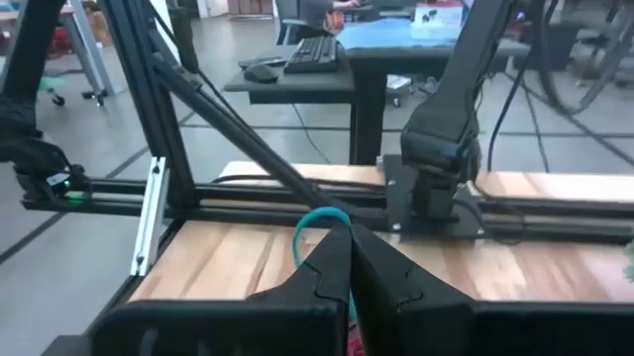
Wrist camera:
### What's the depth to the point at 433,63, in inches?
The distance from the camera to the point at 433,63 is 30 in.

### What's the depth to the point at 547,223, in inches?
The distance from the camera to the point at 547,223 is 17 in.

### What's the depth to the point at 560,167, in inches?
The distance from the camera to the point at 560,167 is 85 in.

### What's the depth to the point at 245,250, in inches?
The distance from the camera to the point at 245,250 is 17 in.

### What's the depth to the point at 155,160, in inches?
The distance from the camera to the point at 155,160 is 17 in.

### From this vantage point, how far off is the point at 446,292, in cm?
The point at 446,292 appears at a camera distance of 6 cm.

